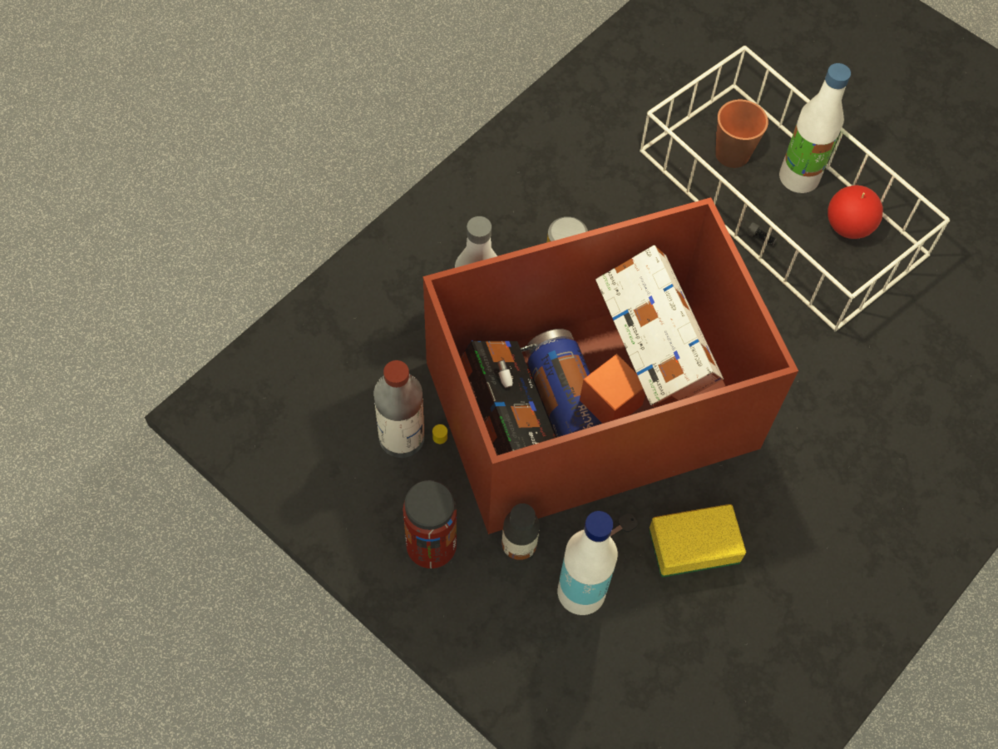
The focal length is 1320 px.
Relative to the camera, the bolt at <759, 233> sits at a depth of 1.89 metres.
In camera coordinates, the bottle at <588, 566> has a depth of 1.50 metres.
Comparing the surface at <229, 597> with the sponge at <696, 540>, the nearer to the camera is the sponge at <696, 540>.
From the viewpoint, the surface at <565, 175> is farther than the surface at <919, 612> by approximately 0.30 metres.
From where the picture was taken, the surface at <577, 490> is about 1.66 metres away.
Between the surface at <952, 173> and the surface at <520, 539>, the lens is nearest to the surface at <520, 539>.
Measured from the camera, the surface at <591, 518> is 1.45 metres away.
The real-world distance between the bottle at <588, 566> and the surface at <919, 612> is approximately 0.46 metres.
